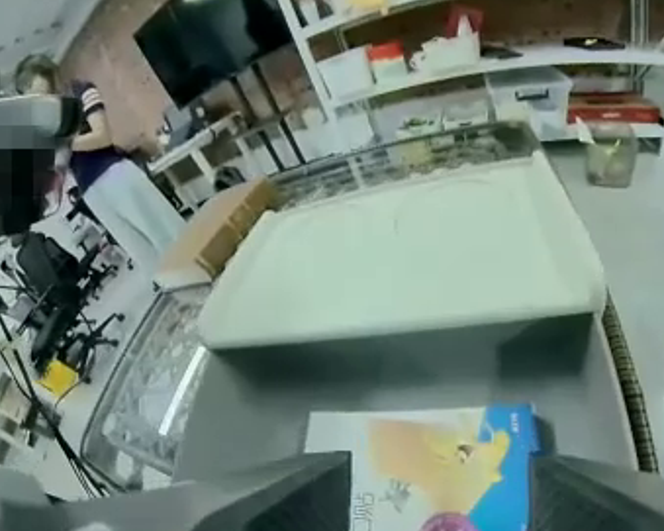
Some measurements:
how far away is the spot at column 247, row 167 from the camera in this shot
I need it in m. 2.88m
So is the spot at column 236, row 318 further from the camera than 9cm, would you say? yes
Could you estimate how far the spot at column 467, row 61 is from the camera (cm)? 121cm
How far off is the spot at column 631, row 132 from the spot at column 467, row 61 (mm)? 883mm
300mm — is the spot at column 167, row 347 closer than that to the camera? no
